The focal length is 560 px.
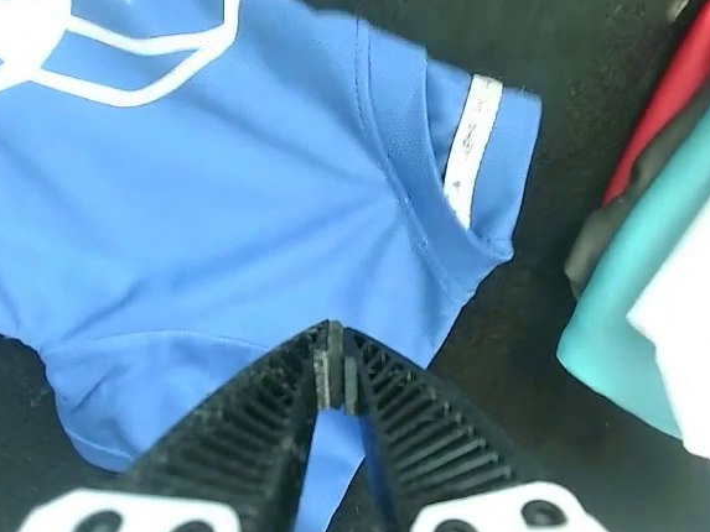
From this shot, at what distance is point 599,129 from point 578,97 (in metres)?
0.015

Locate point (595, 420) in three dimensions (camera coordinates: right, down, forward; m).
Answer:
(0.106, 0.068, 0.251)

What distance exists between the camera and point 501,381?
24.6cm

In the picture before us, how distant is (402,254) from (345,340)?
0.360ft

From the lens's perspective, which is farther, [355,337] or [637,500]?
[637,500]

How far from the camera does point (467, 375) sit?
0.246 meters

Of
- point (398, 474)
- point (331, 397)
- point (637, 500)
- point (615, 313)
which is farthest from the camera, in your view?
point (637, 500)

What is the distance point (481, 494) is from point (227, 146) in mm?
170

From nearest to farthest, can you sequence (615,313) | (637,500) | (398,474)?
1. (398,474)
2. (615,313)
3. (637,500)

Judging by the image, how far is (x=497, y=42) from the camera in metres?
0.207

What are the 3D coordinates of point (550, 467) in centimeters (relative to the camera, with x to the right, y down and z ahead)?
(8.9, 9.1, 25.8)

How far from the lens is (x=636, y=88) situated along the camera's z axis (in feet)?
0.695

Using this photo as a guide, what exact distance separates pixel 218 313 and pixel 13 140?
10.1cm

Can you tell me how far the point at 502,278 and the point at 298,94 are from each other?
11.1cm

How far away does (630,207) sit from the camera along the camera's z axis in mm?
195

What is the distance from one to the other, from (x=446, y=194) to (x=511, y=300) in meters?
0.056

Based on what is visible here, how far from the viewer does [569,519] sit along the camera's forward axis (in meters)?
0.076

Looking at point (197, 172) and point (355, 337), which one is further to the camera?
point (197, 172)

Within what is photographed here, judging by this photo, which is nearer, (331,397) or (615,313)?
(331,397)

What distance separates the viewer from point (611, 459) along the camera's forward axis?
10.09 inches

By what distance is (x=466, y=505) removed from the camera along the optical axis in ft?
0.257

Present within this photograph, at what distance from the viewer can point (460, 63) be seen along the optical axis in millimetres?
209

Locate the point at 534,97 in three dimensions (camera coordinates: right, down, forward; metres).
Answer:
(0.068, -0.064, 0.212)
